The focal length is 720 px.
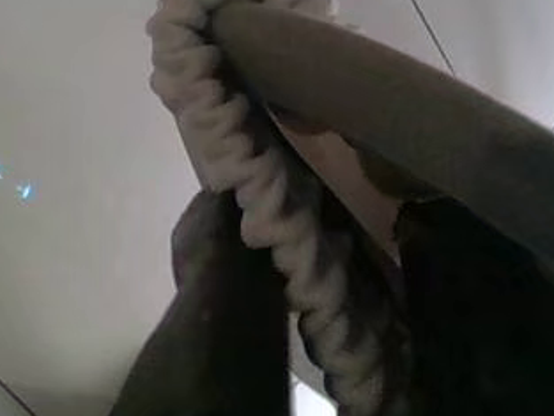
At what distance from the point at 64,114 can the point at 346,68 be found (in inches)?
22.79

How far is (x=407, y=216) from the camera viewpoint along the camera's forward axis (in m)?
0.080

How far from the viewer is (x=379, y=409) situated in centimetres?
7.7

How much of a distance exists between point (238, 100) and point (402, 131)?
23 mm

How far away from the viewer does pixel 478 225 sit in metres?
0.075

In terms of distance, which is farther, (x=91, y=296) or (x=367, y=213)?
(x=91, y=296)

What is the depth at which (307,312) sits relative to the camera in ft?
0.249

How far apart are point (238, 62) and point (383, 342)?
3.6 cm

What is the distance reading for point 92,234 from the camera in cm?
64.1

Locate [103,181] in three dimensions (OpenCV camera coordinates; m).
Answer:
(-0.155, -0.024, 0.637)

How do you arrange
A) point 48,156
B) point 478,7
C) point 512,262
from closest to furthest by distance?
point 512,262 → point 48,156 → point 478,7

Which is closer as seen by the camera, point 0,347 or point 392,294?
point 392,294

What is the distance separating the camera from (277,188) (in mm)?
79

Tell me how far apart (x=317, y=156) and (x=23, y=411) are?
0.629 m

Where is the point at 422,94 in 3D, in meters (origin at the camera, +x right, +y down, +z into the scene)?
(0.013, -0.011, 0.067)

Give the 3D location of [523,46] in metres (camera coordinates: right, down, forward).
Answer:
(0.290, -0.190, 0.837)

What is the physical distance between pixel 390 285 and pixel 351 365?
0.011 m

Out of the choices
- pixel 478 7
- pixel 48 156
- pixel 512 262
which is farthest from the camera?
pixel 478 7

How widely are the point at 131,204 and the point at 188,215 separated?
0.581 metres

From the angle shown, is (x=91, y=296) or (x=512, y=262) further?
(x=91, y=296)

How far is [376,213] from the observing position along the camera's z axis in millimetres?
83

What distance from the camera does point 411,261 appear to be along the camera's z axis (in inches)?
3.02

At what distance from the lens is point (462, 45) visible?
0.805 meters
